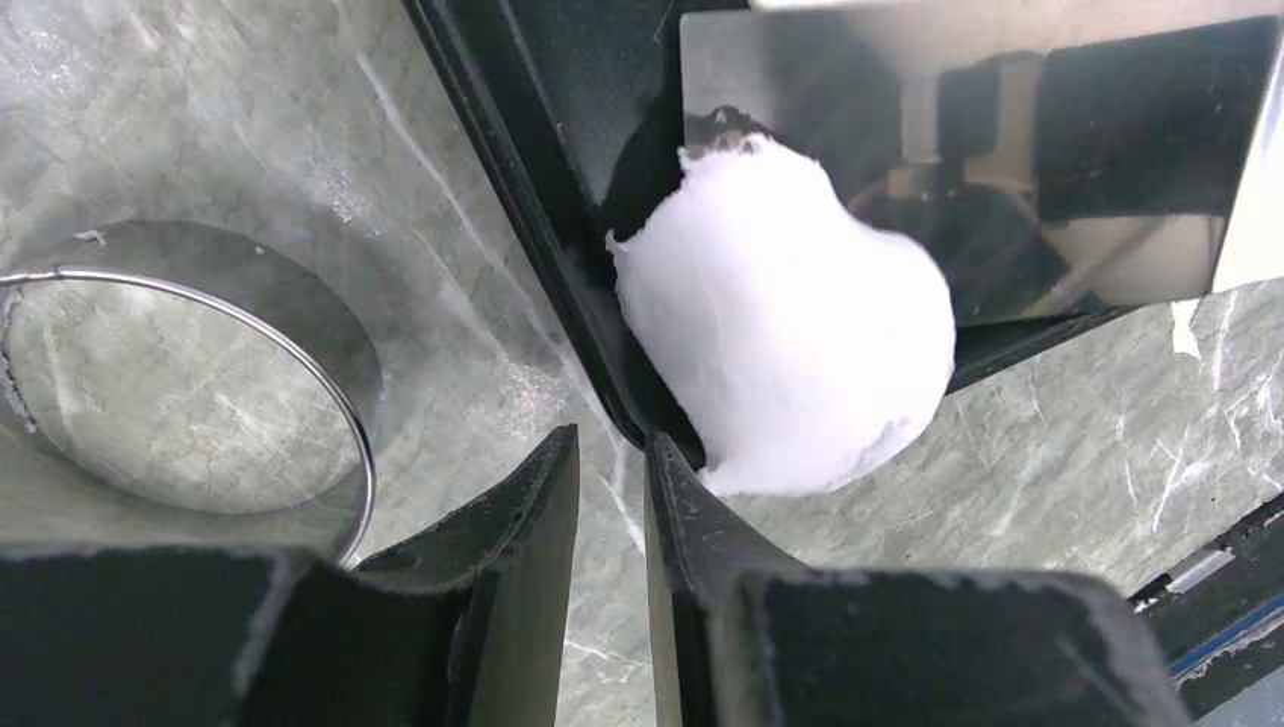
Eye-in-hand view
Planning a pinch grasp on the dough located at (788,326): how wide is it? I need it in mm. 74
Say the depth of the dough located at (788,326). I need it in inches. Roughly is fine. 5
